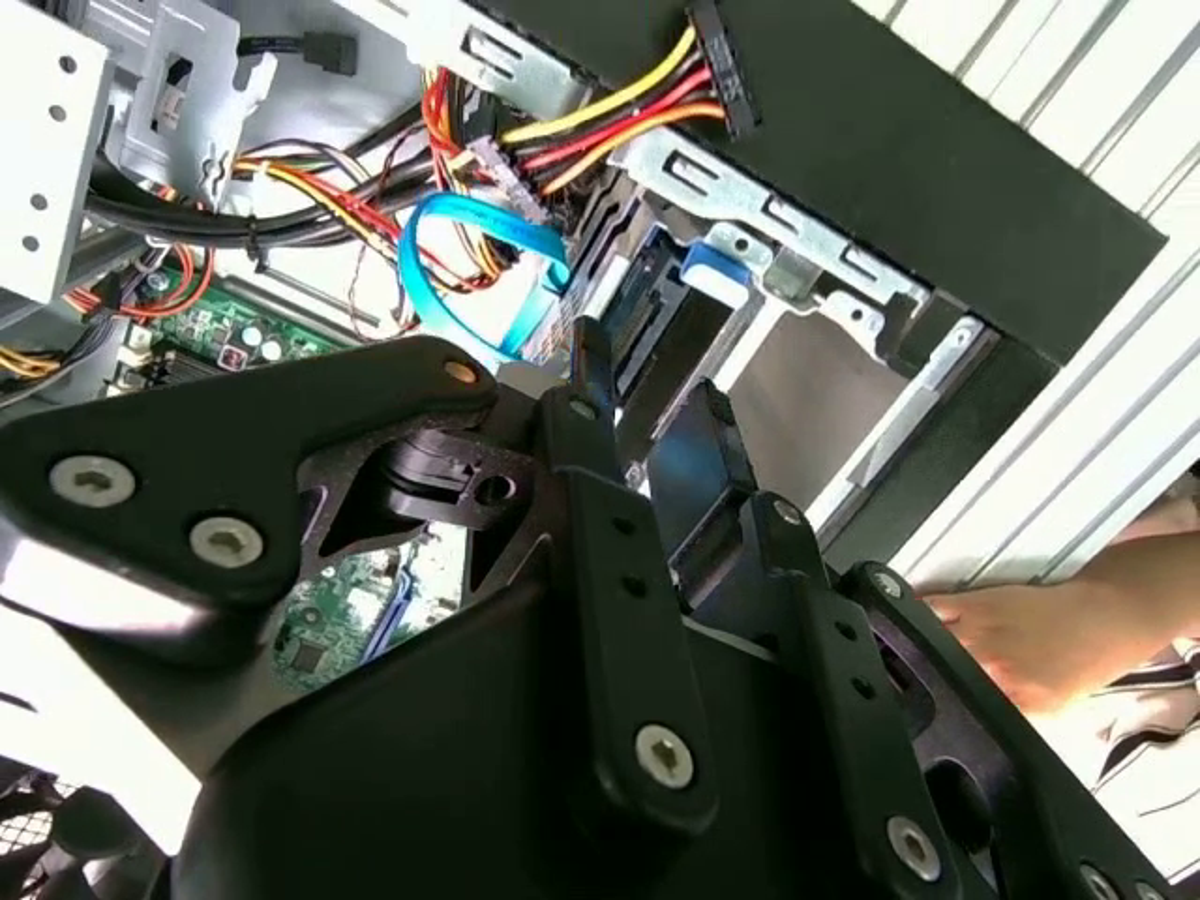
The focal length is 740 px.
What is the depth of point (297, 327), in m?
0.326
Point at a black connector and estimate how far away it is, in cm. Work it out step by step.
Pixel: (330, 51)
Edges: (302, 54), (357, 54)
Size in pixels = 357 − 302 = 55 px
Physical size ≈ 2.0 cm
Distance = focal length × physical size ÷ size in pixels = 740 × 2.0 ÷ 55 = 26.9 cm
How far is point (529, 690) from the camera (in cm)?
7.5
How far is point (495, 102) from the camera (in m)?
0.146
